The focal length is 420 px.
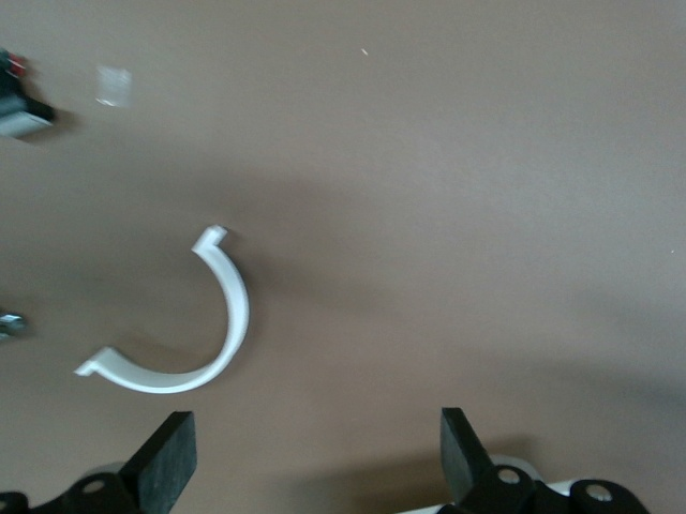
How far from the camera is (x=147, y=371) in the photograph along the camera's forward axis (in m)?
0.407

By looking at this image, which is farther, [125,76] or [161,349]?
[161,349]

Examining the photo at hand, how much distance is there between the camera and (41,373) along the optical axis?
0.413m

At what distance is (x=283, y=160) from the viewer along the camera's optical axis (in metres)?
0.363

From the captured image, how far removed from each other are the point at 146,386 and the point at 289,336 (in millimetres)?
146

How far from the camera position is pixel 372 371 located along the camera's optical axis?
403 mm

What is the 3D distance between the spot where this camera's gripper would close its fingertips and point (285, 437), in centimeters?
28.7

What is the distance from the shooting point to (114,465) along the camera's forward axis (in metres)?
0.433

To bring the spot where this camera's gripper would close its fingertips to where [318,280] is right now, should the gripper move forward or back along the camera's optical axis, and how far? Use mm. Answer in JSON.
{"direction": "forward", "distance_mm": 221}

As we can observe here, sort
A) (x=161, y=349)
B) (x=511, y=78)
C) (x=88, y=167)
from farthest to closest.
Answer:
1. (x=161, y=349)
2. (x=88, y=167)
3. (x=511, y=78)

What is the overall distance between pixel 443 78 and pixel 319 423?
1.121 feet

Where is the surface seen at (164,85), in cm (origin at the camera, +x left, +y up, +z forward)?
(15.5, 15.1, 35.2)

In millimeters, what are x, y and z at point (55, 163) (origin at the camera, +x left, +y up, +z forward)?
(261, 88, 369)

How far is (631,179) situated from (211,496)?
0.514 m

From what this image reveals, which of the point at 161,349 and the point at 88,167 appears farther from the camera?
the point at 161,349

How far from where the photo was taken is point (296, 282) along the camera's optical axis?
38.6 cm

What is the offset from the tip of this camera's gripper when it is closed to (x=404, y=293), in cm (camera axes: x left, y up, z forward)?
(-6.4, 3.2, 22.2)

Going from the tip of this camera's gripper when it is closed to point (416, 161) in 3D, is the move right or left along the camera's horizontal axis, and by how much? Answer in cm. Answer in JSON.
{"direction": "right", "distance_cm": 7.1}

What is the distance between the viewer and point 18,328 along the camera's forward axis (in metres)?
0.399

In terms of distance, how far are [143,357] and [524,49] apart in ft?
1.458

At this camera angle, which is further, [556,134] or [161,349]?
[161,349]

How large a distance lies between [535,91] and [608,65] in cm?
6.2

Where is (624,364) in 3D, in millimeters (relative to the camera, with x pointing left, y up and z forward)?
(-267, -99, 395)

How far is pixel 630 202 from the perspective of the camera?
36.4 cm

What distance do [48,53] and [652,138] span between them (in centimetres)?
51.8

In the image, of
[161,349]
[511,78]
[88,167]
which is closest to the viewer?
[511,78]

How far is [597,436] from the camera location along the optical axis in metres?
0.412
